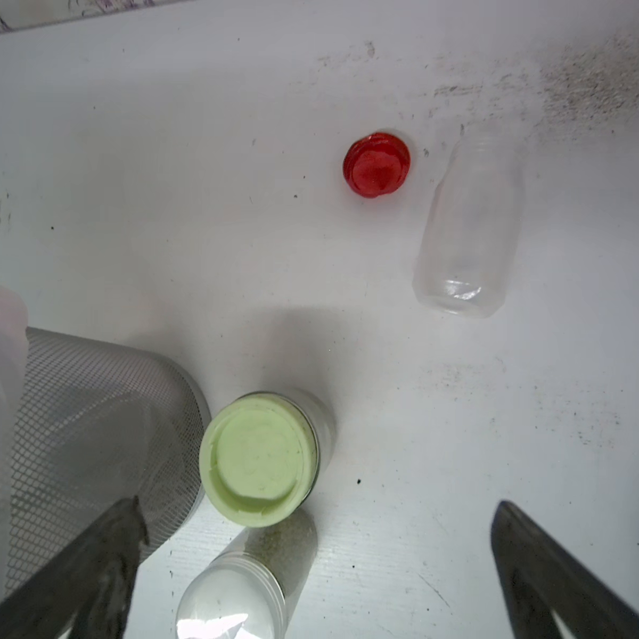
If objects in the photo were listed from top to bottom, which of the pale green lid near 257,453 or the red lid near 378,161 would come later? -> the pale green lid
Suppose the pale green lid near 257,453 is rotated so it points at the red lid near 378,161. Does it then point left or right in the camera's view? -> right
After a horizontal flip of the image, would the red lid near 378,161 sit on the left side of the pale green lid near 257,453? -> yes
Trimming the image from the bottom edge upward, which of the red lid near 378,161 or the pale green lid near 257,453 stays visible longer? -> the red lid
